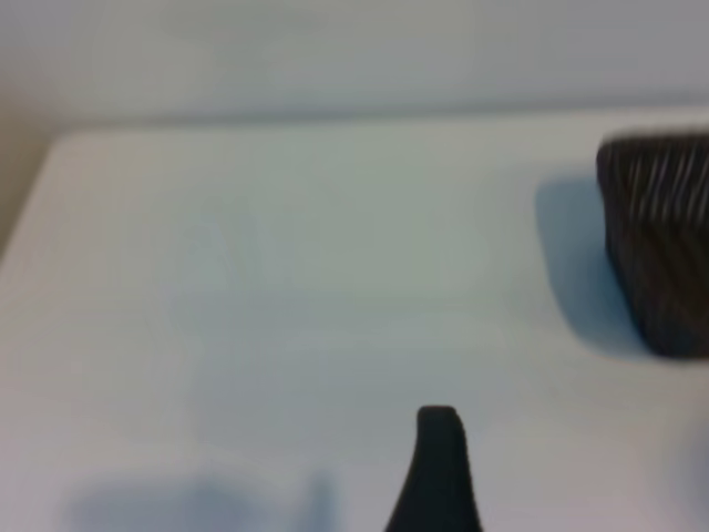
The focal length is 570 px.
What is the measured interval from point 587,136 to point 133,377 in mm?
509

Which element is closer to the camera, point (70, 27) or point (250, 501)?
point (250, 501)

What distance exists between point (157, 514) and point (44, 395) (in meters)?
0.134

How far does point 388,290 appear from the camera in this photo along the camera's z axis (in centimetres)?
49.3

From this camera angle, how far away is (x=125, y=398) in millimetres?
430

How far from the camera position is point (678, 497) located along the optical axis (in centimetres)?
38.6

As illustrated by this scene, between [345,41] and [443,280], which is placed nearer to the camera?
[443,280]

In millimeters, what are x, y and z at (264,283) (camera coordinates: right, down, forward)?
(-85, 28, 499)

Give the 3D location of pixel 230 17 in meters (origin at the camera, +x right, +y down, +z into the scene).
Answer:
(-0.130, -0.234, 0.575)

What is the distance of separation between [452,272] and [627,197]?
0.163m

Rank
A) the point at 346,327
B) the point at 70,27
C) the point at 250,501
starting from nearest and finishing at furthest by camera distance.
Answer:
the point at 250,501 < the point at 346,327 < the point at 70,27

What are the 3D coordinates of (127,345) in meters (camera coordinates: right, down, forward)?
(-0.186, 0.075, 0.459)

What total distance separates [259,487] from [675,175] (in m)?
0.419

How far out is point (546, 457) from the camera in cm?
40.2

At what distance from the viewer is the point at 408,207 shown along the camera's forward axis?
0.557 meters

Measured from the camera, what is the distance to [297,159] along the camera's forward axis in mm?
601

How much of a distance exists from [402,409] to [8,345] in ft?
1.037

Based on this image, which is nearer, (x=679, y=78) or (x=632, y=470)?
(x=632, y=470)

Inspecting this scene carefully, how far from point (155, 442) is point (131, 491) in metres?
0.034

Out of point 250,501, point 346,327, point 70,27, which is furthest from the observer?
point 70,27

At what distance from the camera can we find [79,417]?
421mm

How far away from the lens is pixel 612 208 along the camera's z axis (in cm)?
45.8

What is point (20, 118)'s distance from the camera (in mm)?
655
